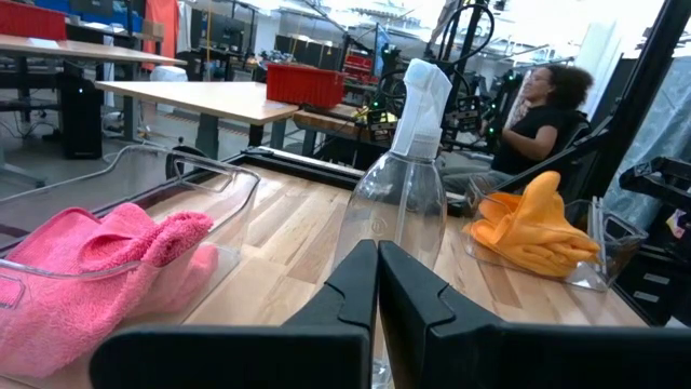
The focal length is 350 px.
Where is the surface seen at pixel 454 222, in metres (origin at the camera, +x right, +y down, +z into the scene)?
(0.213, 0.049, 0.703)

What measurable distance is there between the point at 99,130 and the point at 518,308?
3.385 m

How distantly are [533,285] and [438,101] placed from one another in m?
0.408

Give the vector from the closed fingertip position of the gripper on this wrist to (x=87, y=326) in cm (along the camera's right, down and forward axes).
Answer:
(-18.5, 6.8, 12.3)

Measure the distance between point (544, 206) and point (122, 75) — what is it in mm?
3758

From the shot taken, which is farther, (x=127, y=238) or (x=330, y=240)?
(x=330, y=240)

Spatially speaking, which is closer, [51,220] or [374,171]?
[374,171]

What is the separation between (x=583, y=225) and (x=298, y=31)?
4998mm

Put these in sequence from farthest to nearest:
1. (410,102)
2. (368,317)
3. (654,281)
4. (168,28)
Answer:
(168,28) > (654,281) > (410,102) > (368,317)

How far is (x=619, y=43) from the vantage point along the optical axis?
3.779 m

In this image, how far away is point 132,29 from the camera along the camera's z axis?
3.993 m

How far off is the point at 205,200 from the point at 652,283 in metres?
0.877

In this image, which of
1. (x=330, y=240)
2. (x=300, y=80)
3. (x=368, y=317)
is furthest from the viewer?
(x=300, y=80)

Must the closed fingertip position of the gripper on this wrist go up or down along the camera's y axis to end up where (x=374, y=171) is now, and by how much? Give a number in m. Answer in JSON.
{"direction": "up", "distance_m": 0.038}

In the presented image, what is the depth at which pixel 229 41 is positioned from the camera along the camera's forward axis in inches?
195.99

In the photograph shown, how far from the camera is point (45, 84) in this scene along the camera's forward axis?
9.046 ft

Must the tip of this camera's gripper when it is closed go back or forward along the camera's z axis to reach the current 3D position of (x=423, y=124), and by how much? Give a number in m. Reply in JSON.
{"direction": "forward", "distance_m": 0.125}

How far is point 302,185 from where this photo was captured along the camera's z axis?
2.413 ft

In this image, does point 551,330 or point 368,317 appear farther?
point 368,317

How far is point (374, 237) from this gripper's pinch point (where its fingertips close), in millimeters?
135

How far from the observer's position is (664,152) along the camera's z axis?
2.800 metres

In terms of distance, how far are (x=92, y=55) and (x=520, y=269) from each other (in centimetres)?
289.8

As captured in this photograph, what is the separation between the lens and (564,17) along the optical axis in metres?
4.478

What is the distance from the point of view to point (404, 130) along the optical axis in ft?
0.791

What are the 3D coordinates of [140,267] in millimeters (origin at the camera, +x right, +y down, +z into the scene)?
(-146, 49, 245)

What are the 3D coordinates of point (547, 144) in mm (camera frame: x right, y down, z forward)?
(1093, -290, 1897)

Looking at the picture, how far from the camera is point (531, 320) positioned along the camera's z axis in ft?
1.425
